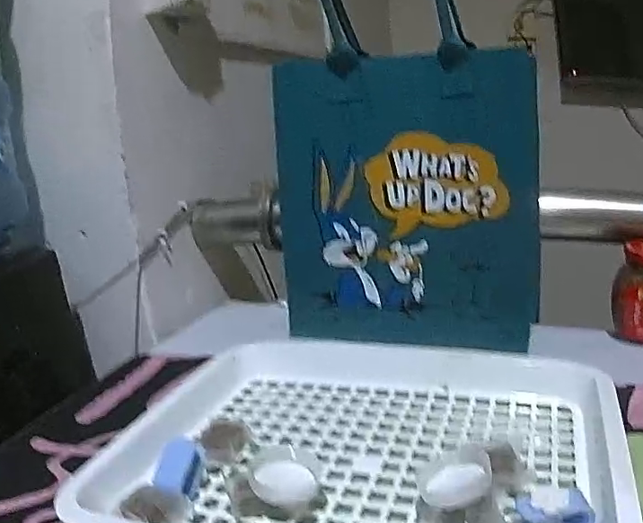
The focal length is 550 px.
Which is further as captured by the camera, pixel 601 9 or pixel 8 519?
pixel 601 9

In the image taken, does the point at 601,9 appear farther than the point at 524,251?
Yes

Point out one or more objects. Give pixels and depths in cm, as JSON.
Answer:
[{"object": "white slotted tray", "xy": [611, 413], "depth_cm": 31.1}, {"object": "teal cartoon tote bag", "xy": [409, 189], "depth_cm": 53.7}]

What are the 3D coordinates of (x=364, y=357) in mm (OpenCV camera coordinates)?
(35, 77, 442)

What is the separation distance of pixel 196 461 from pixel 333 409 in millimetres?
123

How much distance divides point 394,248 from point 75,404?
1.132 feet

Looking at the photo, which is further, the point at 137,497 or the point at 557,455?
the point at 557,455

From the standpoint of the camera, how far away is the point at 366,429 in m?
0.367

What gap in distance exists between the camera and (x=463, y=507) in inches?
9.81

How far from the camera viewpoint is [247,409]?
1.359 ft

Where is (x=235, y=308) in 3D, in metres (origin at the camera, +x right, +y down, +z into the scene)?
(-0.112, 0.060, 0.716)

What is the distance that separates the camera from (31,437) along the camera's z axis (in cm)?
41.5

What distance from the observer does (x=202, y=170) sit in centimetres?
74.1

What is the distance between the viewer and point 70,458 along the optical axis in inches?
14.98

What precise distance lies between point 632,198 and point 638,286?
4.44 inches

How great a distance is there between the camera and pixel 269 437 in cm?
37.2

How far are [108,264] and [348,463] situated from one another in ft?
1.424

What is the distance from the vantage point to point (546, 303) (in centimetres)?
159.6
